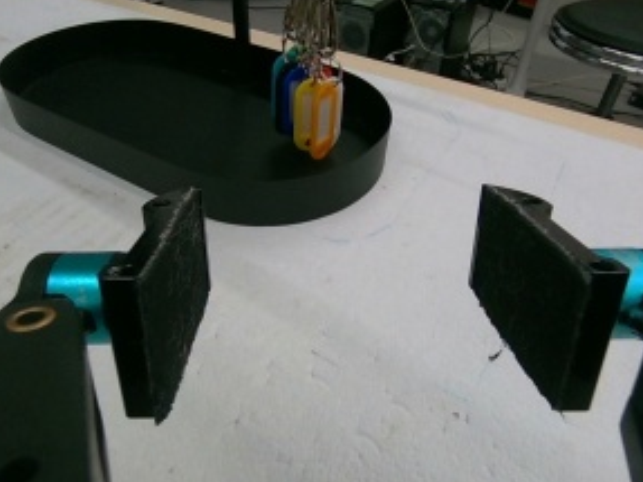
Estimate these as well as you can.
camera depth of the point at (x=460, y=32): 1693mm
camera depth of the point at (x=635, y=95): 1822mm
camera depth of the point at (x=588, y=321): 77mm
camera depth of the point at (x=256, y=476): 166mm
